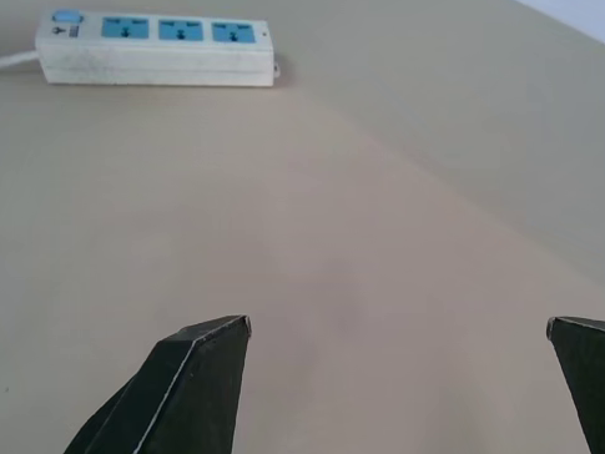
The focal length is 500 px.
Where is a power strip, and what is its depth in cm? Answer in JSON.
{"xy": [107, 49], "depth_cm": 36.6}
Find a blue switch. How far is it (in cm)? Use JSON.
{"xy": [62, 15], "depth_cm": 36.3}
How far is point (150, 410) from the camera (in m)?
0.063
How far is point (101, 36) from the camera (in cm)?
36.2
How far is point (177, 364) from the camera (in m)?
0.070
